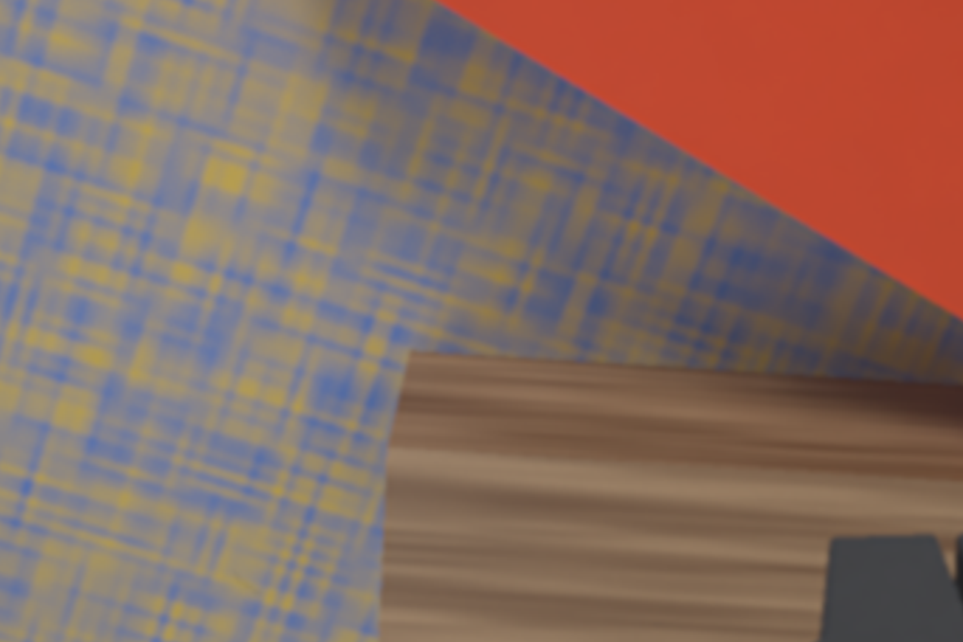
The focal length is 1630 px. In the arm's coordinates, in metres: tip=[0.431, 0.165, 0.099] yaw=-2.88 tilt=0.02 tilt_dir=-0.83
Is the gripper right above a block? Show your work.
Block: at (826, 1)
Going straight down, the gripper lands at: (772, 142)
Gap right in the picture ≈ 0.005 m
Gap up in the picture ≈ 0.016 m
Picture right, in the arm's axes = (cos(yaw), sin(yaw)) = (cos(-2.88), sin(-2.88)) = (-0.966, -0.259)
Picture up, in the arm's axes = (-sin(yaw), cos(yaw)) = (0.259, -0.966)
Move = gap right × picture right + gap up × picture up = 0.005 × (-0.966, -0.259) + 0.016 × (0.259, -0.966) = (-0.001, -0.017) m
Target = tip + move = (0.431, 0.165) + (-0.001, -0.017) = (0.430, 0.148) m
Distance to move = √((-0.001)² + (-0.017)²) = 0.017 m
Lined up (within 0.02 m)? 0.017 < 0.02, so yes
